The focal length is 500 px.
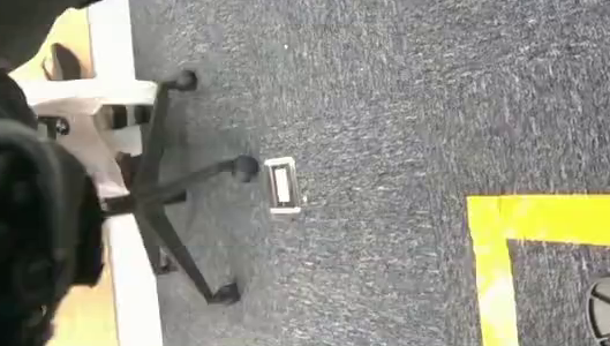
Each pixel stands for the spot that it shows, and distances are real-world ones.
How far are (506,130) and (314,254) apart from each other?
28.3cm

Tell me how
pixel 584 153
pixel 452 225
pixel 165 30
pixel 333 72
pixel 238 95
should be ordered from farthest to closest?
1. pixel 165 30
2. pixel 238 95
3. pixel 333 72
4. pixel 452 225
5. pixel 584 153

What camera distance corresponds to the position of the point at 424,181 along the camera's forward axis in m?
0.479

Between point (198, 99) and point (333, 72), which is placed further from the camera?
point (198, 99)

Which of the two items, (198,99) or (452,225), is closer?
(452,225)

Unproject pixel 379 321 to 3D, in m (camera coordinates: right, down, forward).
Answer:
(0.080, 0.155, 0.533)

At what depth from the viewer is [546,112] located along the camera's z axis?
38.4cm

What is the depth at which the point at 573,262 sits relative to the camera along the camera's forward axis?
377mm

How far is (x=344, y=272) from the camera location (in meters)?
0.569

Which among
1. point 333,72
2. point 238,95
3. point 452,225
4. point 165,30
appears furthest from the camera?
point 165,30

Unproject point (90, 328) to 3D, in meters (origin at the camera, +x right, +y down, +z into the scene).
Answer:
(-0.357, 0.259, 0.904)

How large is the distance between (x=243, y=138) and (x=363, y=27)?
250 millimetres

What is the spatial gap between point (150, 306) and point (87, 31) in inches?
19.29

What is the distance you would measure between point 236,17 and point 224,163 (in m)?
0.200

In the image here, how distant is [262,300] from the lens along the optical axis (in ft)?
2.255

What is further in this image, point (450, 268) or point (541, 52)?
point (450, 268)

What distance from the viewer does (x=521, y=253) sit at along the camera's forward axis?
1.341 feet

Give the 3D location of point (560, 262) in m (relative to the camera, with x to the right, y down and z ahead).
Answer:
(0.203, 0.072, 0.384)

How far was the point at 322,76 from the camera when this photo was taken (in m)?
0.574

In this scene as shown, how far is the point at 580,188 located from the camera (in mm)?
369

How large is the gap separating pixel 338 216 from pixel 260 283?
7.13 inches

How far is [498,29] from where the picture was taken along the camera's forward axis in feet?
1.342

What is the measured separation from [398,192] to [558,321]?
7.35 inches
